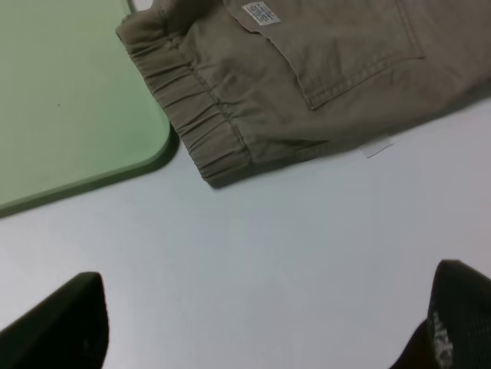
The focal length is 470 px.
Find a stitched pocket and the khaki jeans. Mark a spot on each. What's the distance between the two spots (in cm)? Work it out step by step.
Stitched pocket: at (336, 42), depth ≈ 39.3 cm
Khaki jeans: at (263, 84), depth ≈ 36.9 cm
Difference across the image ≈ 7.4 cm
Depth difference = 39.3 - 36.9 = 2.4 cm
Distance = sqrt(difference across the image^2 + depth difference^2) = sqrt(7.4^2 + 2.4^2) = 7.8 cm
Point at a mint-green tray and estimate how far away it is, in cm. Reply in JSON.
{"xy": [84, 126], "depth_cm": 39.3}
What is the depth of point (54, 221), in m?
0.360
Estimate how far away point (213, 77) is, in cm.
36.6
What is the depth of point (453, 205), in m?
0.365
